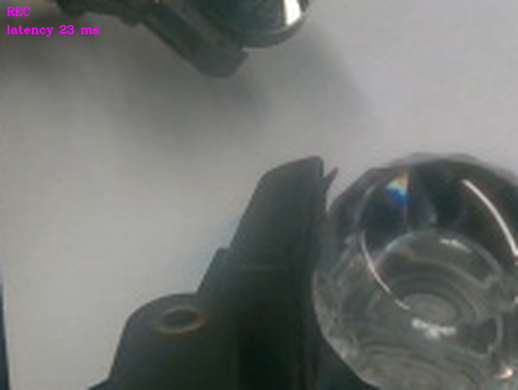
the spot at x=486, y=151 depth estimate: 30.0 cm
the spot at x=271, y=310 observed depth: 7.7 cm
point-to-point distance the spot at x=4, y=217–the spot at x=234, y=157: 10.0 cm
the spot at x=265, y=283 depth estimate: 7.7 cm
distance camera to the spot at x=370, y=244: 8.8 cm
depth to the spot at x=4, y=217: 29.8 cm
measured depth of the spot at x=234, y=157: 31.0 cm
